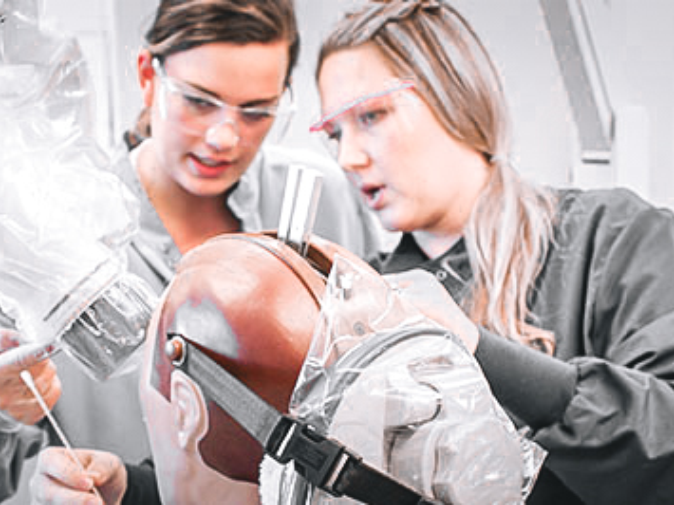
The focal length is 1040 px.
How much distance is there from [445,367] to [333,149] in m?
0.43

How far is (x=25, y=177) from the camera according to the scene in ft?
3.21

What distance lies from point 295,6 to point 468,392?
558 millimetres

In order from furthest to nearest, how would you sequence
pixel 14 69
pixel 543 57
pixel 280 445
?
pixel 543 57, pixel 14 69, pixel 280 445

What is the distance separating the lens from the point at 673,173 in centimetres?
137

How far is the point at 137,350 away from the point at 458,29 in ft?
1.83

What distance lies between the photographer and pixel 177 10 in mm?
1185

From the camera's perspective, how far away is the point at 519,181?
1.28 m

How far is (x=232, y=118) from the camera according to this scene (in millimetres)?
1186

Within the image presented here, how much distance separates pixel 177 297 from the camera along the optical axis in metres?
0.93

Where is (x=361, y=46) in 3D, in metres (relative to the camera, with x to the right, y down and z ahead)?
(0.03, -0.24, 1.23)

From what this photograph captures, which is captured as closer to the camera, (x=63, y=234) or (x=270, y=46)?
(x=63, y=234)

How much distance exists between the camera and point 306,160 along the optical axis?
1.24 metres

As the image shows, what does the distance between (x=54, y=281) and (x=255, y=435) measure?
0.25 meters

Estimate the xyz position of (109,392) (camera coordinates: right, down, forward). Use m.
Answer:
(-0.27, 0.16, 1.22)

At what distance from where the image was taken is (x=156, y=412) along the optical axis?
100cm

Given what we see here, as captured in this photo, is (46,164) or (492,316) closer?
(46,164)

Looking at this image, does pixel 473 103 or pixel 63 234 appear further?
pixel 473 103

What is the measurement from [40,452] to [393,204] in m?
0.50

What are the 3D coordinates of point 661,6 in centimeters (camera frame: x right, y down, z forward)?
(42, -32, 138)

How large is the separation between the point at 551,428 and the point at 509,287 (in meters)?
0.19

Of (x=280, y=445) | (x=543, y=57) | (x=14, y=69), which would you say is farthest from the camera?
(x=543, y=57)

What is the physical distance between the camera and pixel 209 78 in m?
1.17
